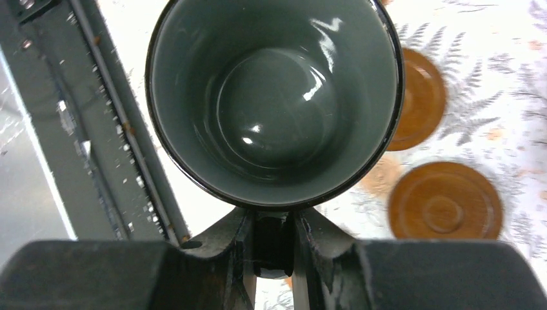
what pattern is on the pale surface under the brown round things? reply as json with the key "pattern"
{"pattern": "floral and leafy"}
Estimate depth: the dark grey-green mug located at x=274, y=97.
around 143 millimeters
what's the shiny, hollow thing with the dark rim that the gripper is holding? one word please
cup
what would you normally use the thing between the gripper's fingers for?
drinking from
